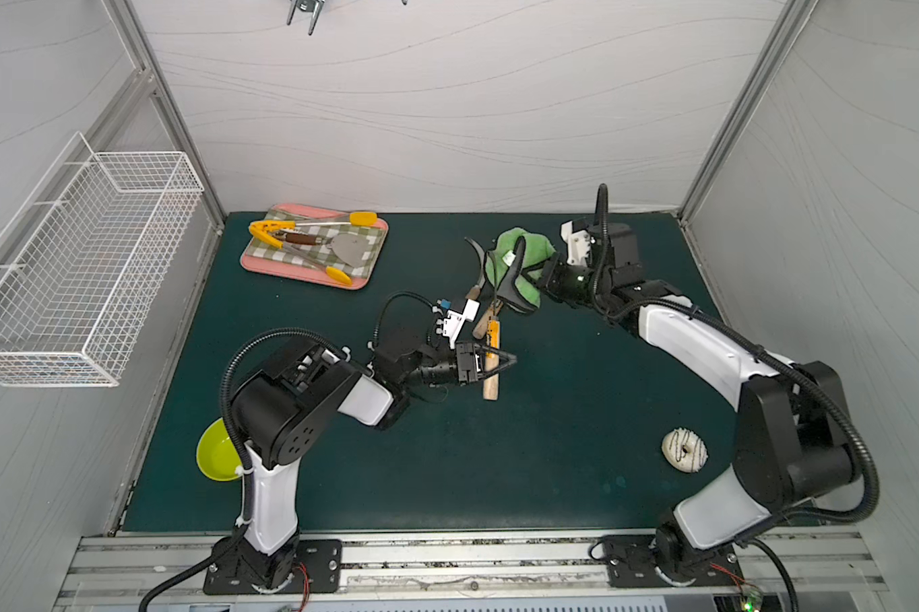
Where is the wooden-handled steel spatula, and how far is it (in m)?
(347, 248), 1.150 m
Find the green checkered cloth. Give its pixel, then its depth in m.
(317, 242), 1.150 m
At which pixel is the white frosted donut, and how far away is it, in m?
(682, 448), 0.846 m
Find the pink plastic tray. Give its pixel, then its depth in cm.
(321, 273), 110.7 cm
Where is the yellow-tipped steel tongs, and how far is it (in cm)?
(265, 229), 116.2 cm
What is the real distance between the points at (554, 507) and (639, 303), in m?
0.405
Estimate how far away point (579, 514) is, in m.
0.806
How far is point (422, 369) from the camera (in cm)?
77.9
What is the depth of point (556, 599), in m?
0.725
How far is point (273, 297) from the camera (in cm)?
107.8
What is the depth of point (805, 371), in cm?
48.1
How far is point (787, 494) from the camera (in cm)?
45.3
